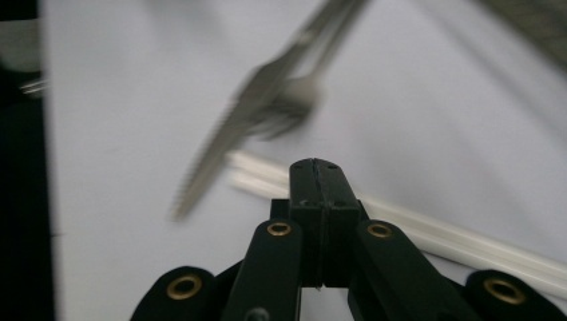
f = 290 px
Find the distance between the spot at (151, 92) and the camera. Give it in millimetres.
169
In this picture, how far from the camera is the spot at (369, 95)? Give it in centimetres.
15.5
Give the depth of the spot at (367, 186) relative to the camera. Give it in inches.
5.2
